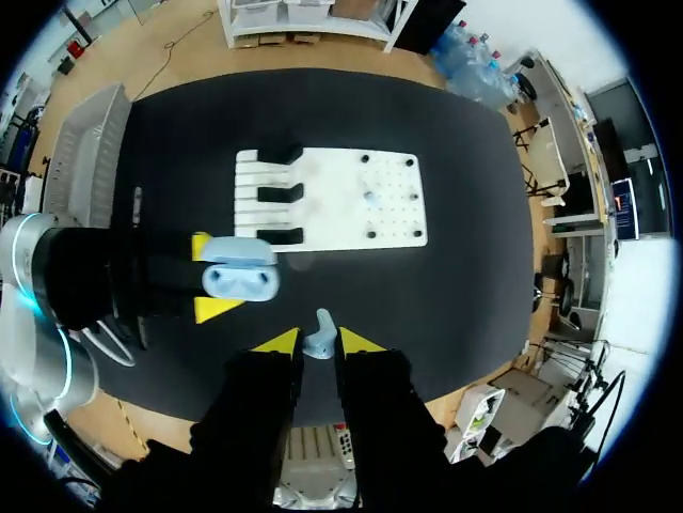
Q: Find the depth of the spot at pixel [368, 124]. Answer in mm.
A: 341mm
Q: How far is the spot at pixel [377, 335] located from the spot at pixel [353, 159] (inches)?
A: 11.1in
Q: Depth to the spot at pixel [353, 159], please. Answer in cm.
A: 33.1cm
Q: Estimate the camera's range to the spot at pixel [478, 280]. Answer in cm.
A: 37.4cm
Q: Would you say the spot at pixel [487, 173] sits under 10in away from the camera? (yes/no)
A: no
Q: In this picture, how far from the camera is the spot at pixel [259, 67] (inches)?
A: 40.6in
